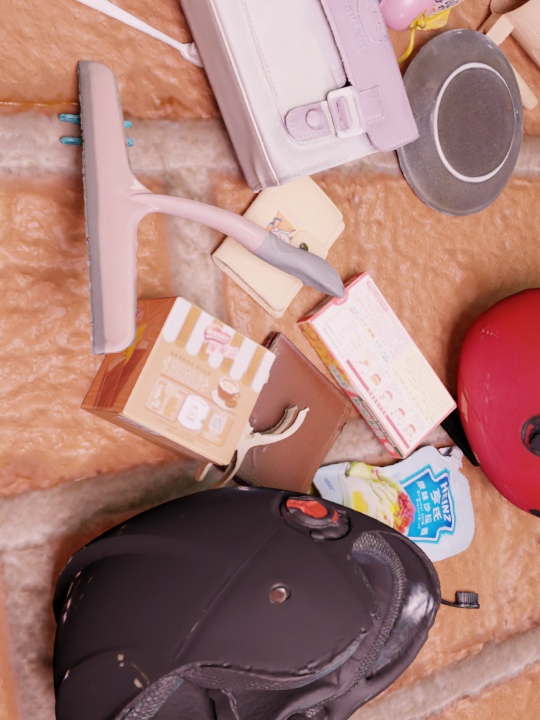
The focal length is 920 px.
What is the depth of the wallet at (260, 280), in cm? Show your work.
Edge pixels: (319, 186), (241, 289)
Physical span ~ 11.0 cm
Span in pixels = sqrt((319 - 241)**2 + (289 - 186)**2) = 129 px
Distance from the camera = focal length * physical span / span in pixels = 920 * 11.0 / 129 = 78.4 cm
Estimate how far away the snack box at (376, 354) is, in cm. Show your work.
Edge pixels: (324, 301), (421, 443)
Physical span ~ 15.6 cm
Span in pixels = sqrt((421 - 324)**2 + (443 - 301)**2) = 172 px
Distance from the camera = focal length * physical span / span in pixels = 920 * 15.6 / 172 = 83.4 cm
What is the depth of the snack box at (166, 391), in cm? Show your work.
Edge pixels: (106, 354), (249, 426)
Physical span ~ 12.0 cm
Span in pixels = sqrt((249 - 106)**2 + (426 - 354)**2) = 160 px
Distance from the camera = focal length * physical span / span in pixels = 920 * 12.0 / 160 = 69.0 cm
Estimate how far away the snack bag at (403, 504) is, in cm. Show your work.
Edge pixels: (314, 488), (470, 488)
Physical span ~ 14.6 cm
Span in pixels = 470 - 314 = 156 px
Distance from the camera = focal length * physical span / span in pixels = 920 * 14.6 / 156 = 86.1 cm
